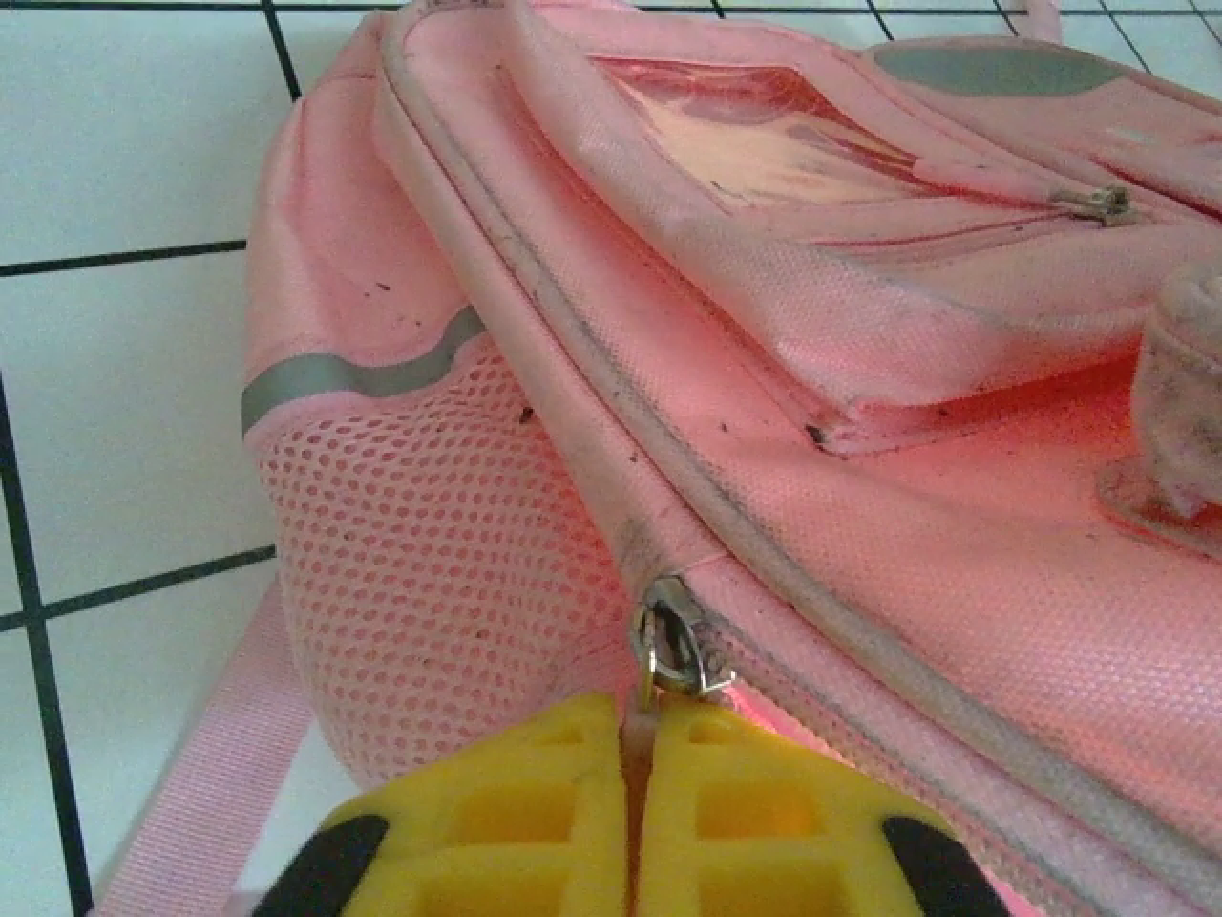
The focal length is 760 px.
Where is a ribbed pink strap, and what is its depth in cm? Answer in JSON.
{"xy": [180, 870], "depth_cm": 17.5}
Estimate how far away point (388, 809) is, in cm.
6.6
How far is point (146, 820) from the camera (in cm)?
17.7
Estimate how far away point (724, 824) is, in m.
0.072
